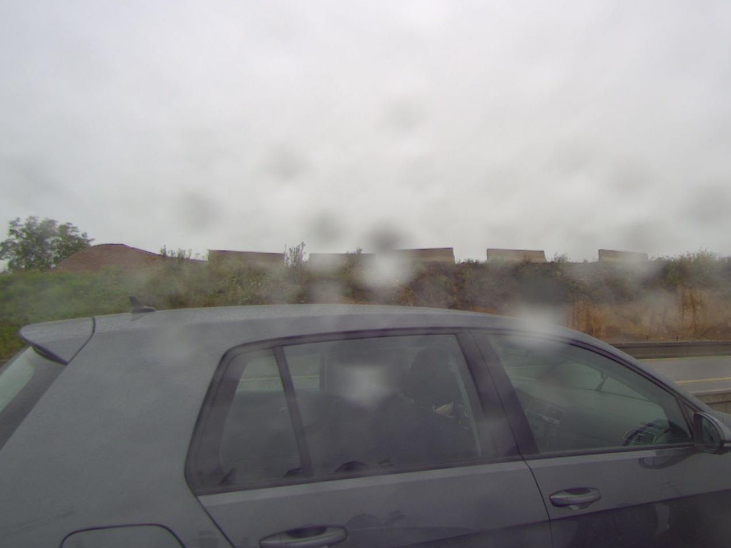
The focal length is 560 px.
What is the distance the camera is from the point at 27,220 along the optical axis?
59283mm

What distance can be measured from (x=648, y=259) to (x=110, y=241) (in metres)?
30.1

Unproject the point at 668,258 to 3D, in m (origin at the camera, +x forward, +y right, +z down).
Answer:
(30.08, 16.83, -0.86)

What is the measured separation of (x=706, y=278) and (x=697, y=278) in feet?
2.04

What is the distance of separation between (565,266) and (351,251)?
11459mm

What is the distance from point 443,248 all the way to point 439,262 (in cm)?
166

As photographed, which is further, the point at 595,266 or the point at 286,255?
the point at 595,266

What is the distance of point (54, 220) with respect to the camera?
62.0 m

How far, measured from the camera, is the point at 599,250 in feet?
105

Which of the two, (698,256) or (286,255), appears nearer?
(286,255)

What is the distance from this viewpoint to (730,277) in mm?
30015

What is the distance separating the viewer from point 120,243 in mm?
33553

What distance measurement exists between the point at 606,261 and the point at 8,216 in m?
57.9

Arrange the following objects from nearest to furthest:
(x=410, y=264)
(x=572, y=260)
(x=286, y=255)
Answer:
(x=286, y=255) < (x=410, y=264) < (x=572, y=260)

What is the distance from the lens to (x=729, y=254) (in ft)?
103

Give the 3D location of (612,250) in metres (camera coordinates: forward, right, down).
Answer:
(32.16, 14.51, -1.35)

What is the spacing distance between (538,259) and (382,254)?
8.49m

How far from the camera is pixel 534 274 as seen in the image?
92.0 ft

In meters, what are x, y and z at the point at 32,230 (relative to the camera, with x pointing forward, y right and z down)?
(60.66, -33.69, -4.24)

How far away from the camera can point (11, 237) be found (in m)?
59.6

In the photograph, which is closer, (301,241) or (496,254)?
(301,241)

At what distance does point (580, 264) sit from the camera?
2916 cm

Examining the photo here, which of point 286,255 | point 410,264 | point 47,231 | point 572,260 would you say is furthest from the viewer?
point 47,231
